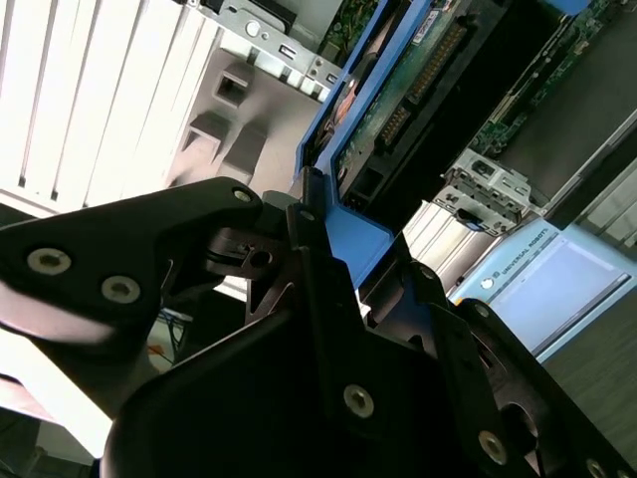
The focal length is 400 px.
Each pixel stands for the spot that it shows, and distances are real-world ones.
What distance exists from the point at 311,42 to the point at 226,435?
277mm

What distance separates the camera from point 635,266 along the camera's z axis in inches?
21.11

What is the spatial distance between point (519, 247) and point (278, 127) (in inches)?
13.40

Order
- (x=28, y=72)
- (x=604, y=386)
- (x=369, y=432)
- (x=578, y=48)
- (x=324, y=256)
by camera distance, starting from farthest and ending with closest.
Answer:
1. (x=604, y=386)
2. (x=28, y=72)
3. (x=578, y=48)
4. (x=324, y=256)
5. (x=369, y=432)

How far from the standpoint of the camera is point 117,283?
0.228 ft

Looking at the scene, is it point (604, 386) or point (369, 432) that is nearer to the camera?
point (369, 432)

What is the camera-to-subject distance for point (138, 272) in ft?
0.240

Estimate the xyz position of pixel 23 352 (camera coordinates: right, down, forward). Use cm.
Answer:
(-5.0, 2.0, 6.6)

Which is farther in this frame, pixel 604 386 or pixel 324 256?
pixel 604 386

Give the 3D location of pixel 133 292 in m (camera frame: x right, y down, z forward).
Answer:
(-0.032, 0.010, 0.069)

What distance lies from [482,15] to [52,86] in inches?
19.53

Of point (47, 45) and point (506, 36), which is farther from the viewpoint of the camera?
point (47, 45)

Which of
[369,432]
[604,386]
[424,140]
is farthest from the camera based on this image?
[604,386]

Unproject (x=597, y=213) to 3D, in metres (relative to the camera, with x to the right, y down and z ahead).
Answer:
(0.379, -0.031, 0.528)

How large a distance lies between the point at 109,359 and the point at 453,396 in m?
0.065

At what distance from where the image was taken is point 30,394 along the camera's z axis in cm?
7.9

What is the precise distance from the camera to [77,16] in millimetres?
408

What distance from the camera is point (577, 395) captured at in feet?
6.701

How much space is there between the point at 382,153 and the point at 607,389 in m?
2.537

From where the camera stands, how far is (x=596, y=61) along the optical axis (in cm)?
38.6

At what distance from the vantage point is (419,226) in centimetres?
54.0

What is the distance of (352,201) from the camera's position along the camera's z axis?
0.450ft
